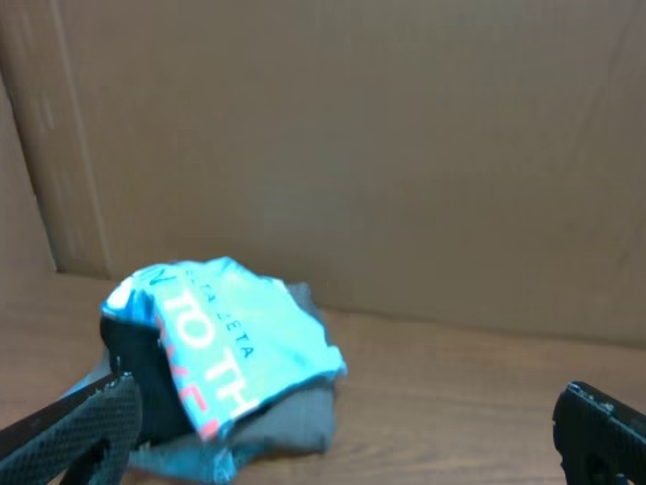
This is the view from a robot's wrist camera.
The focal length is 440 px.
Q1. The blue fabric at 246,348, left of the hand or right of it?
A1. Left.

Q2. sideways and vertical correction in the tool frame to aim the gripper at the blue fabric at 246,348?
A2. Left 11.0 centimetres, then down 22.7 centimetres.

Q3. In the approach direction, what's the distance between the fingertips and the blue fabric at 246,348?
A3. 29.1 centimetres.

